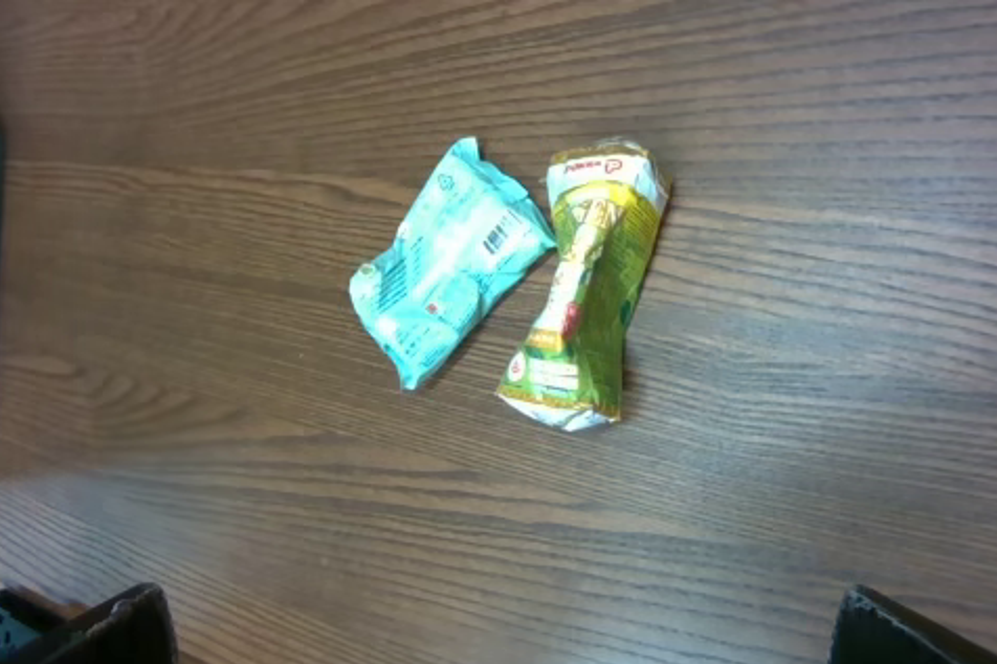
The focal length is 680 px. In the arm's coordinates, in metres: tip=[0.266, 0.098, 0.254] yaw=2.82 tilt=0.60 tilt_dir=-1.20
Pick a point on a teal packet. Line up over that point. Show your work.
Teal packet: pixel (474, 231)
Spot straight below the gripper: (713, 455)
Offset right in the picture ≈ -0.121 m
Offset up in the picture ≈ 0.118 m
Picture right, in the arm's axes = (cos(yaw), sin(yaw)) = (cos(2.82), sin(2.82)) = (-0.949, 0.316)
Picture up, in the arm's axes = (-sin(yaw), cos(yaw)) = (-0.316, -0.949)
Move = offset right × picture right + offset up × picture up = -0.121 × (-0.949, 0.316) + 0.118 × (-0.316, -0.949) = (0.078, -0.150) m
Target = tip + move = (0.266, 0.098) + (0.078, -0.150) = (0.344, -0.052) m
Distance to move = √(0.078² + (-0.150)²) = 0.169 m
Lined up before moving (within 0.02 m)? 0.169 ≥ 0.02, so no
